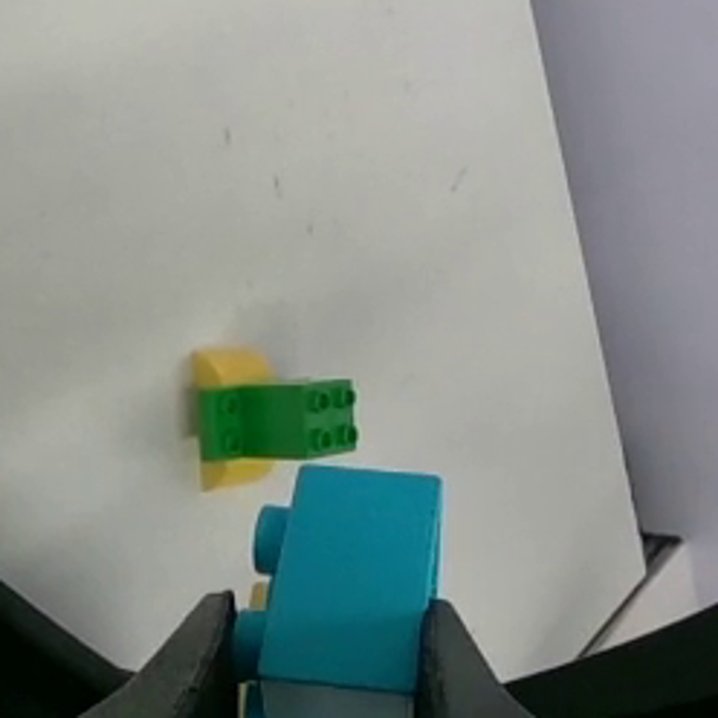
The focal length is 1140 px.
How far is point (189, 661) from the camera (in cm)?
11.6
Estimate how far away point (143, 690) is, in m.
0.108
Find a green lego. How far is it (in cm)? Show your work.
Location: (299, 421)
Opposite edges: (202, 426), (352, 417)
Size in the image = √((352 - 202)² + (426 - 417)²) = 150 px
Actual size ≈ 6.3 cm
Depth = focal length · actual size / size in the image = 1140 · 6.3 / 150 = 47.9 cm
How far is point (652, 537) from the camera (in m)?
0.888
